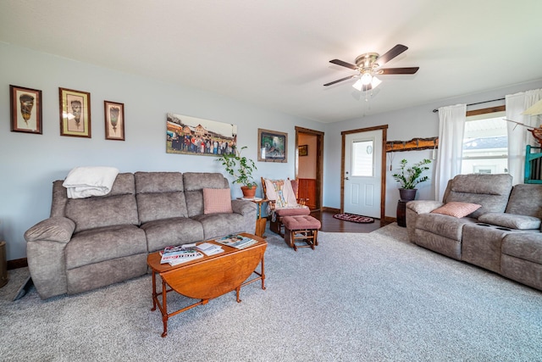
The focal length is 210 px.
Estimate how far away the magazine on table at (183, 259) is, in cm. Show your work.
Endpoints: (169, 264), (202, 254)
Physical size ≈ 24.7 cm
Size in pixels = √((202 − 169)² + (264 − 254)²) = 34 px
Distance from the camera = focal length × physical size ÷ size in pixels = 210 × 24.7 ÷ 34 = 152.6 cm
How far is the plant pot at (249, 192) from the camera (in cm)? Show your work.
Endpoints: (240, 188), (256, 188)
Physical size ≈ 27.9 cm
Size in pixels = 256 − 240 = 16 px
Distance from the camera = focal length × physical size ÷ size in pixels = 210 × 27.9 ÷ 16 = 366.2 cm
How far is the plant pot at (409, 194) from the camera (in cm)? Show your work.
Endpoints: (399, 194), (416, 194)
Physical size ≈ 32.3 cm
Size in pixels = 416 − 399 = 17 px
Distance from the camera = focal length × physical size ÷ size in pixels = 210 × 32.3 ÷ 17 = 399.0 cm
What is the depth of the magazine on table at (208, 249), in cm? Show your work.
Endpoints: (196, 246), (223, 252)
Physical size ≈ 22.7 cm
Size in pixels = √((223 − 196)² + (252 − 246)²) = 28 px
Distance from the camera = focal length × physical size ÷ size in pixels = 210 × 22.7 ÷ 28 = 170.2 cm
